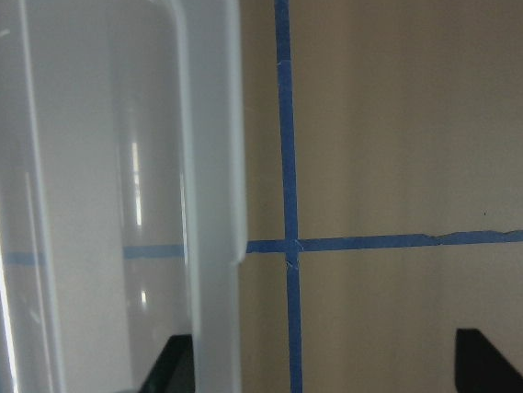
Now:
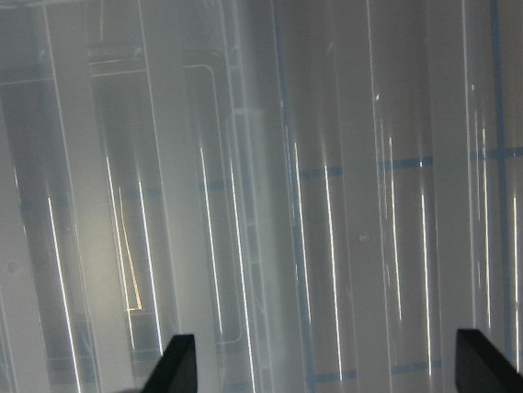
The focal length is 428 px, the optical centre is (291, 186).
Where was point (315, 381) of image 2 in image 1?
out of view
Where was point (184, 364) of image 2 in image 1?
on the gripper
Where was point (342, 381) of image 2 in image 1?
out of view
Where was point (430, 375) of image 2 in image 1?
out of view
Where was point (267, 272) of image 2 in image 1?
out of view
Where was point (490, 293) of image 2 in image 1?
out of view
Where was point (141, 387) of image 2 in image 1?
on the gripper
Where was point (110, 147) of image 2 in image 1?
out of view
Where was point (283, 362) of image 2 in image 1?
out of view
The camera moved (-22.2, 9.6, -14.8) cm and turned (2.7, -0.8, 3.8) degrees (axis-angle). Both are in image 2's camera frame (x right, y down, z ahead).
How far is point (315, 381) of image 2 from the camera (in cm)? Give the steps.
Same point in image 1: out of view, so can't triangulate
Estimated depth ~ 49.8 cm
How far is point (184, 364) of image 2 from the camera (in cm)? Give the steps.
Same point in image 1: it moves with the camera, so can't triangulate
Estimated depth ~ 13.0 cm
